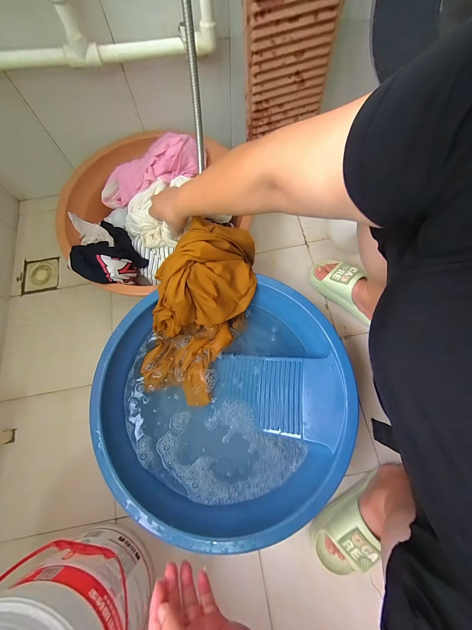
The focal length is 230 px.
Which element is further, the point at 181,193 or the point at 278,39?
the point at 278,39

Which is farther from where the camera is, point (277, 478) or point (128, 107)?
point (128, 107)

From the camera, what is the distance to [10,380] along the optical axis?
1.925 ft

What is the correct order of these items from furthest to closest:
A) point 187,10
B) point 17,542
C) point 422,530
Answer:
point 17,542 → point 187,10 → point 422,530

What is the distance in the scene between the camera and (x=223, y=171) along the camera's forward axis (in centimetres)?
30.6

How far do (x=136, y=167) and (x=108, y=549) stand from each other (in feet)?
2.758

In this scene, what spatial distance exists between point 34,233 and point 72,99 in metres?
0.416

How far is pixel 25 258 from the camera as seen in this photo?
721 millimetres

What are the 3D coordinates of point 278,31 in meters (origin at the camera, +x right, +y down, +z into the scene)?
(0.083, -0.553, 0.468)

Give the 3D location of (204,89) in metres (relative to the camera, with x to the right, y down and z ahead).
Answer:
(-0.078, -0.544, 0.570)

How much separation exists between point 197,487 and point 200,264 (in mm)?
426

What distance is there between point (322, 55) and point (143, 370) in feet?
2.594

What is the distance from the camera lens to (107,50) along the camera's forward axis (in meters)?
0.478

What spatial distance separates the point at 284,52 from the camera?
49.6 cm

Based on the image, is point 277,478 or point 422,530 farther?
point 277,478

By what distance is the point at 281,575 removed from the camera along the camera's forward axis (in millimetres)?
441

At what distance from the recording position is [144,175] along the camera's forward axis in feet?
1.847

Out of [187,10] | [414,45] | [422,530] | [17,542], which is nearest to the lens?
[422,530]

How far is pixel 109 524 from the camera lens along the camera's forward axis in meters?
0.476

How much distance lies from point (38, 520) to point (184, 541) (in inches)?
15.64

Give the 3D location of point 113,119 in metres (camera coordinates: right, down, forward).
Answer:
(-0.320, -0.505, 0.603)

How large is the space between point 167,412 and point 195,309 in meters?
0.222

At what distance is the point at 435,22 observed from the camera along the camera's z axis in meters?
0.398
